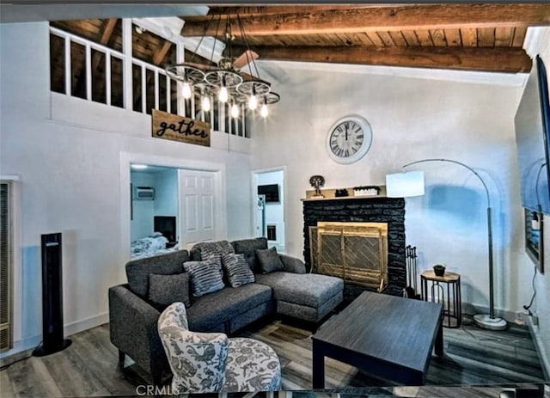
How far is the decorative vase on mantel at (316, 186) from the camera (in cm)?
424.6
